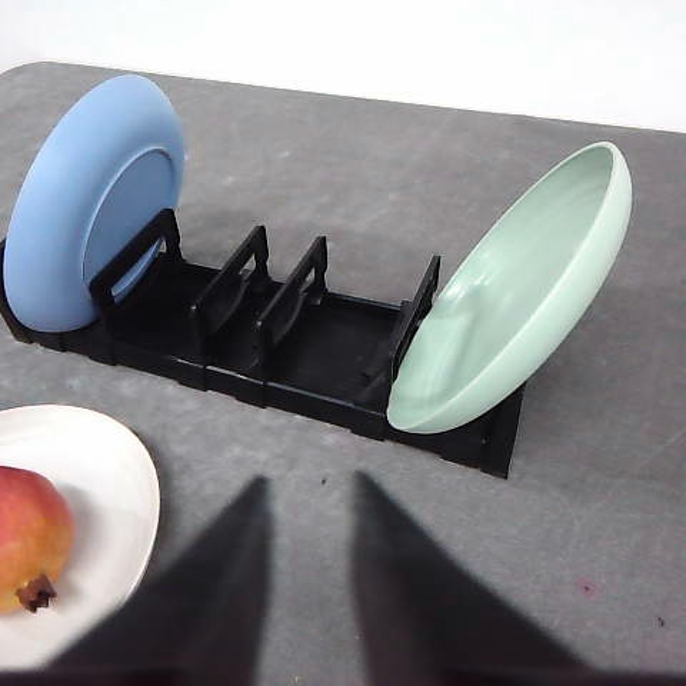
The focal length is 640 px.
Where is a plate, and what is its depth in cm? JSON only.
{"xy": [533, 275], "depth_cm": 41.7}
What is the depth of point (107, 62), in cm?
96.0
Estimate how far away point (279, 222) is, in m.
0.632
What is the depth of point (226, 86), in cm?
87.7
